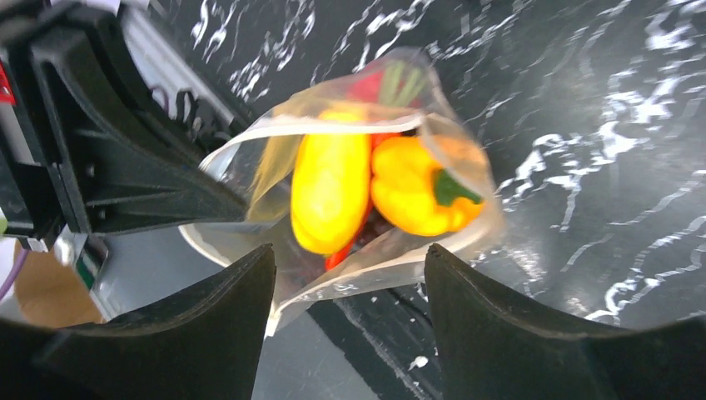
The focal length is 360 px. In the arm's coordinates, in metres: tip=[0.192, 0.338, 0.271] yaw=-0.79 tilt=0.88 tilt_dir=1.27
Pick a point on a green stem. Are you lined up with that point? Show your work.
Green stem: at (449, 191)
Where the gripper would land if lowered straight down: (427, 214)
Error right in the image: about 0.013 m
Error up in the image: about 0.016 m
Image right, in the arm's axes = (cos(yaw), sin(yaw)) = (cos(-0.79), sin(-0.79)) = (0.704, -0.710)
Image up, in the arm's axes = (-sin(yaw), cos(yaw)) = (0.710, 0.704)
Move = error right * image right + error up * image up = 0.013 * (0.704, -0.710) + 0.016 * (0.710, 0.704) = (0.021, 0.002) m
New position = tip + move = (0.192, 0.338) + (0.021, 0.002) = (0.213, 0.340) m
Length of the move = sqrt(0.021^2 + 0.002^2) = 0.021 m
Lined up (within 0.02 m)? 0.021 >= 0.02, so no
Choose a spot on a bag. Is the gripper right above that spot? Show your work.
Bag: at (390, 127)
Where the gripper would land if lowered straight down: (427, 214)
Error right in the image: about 0.005 m, ignoring height (the point only appears left of the landing spot because of the viewpoint)
Error up in the image: about 0.052 m
Image right, in the arm's axes = (cos(yaw), sin(yaw)) = (cos(-0.79), sin(-0.79)) = (0.704, -0.710)
Image up, in the arm's axes = (-sin(yaw), cos(yaw)) = (0.710, 0.704)
Move = error right * image right + error up * image up = 0.005 * (0.704, -0.710) + 0.052 * (0.710, 0.704) = (0.040, 0.033) m
New position = tip + move = (0.192, 0.338) + (0.040, 0.033) = (0.232, 0.371) m
Length of the move = sqrt(0.040^2 + 0.033^2) = 0.052 m
Lined up (within 0.02 m)? 0.052 >= 0.02, so no
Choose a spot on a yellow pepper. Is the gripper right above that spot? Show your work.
Yellow pepper: at (422, 200)
Where the gripper would land if lowered straight down: (427, 214)
Error right in the image: about -0.004 m
Error up in the image: about 0.009 m
Image right, in the arm's axes = (cos(yaw), sin(yaw)) = (cos(-0.79), sin(-0.79)) = (0.704, -0.710)
Image up, in the arm's axes = (-sin(yaw), cos(yaw)) = (0.710, 0.704)
Move = error right * image right + error up * image up = -0.004 * (0.704, -0.710) + 0.009 * (0.710, 0.704) = (0.004, 0.009) m
New position = tip + move = (0.192, 0.338) + (0.004, 0.009) = (0.196, 0.347) m
Length of the move = sqrt(0.004^2 + 0.009^2) = 0.010 m
Lined up (within 0.02 m)? 0.010 < 0.02, so yes
